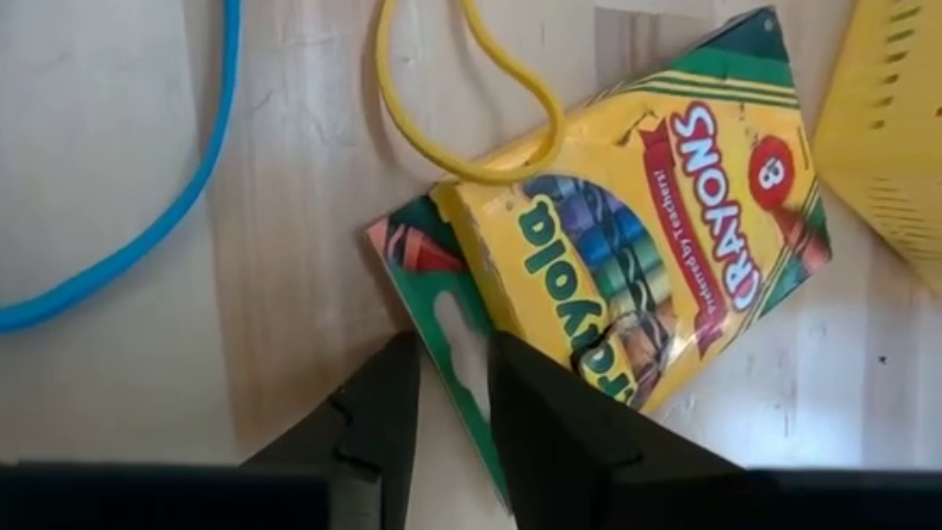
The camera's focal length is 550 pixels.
wrist-cam gripper alignment to the yellow bin located at 880,129:
Right by 12.1 cm, then up by 3.6 cm
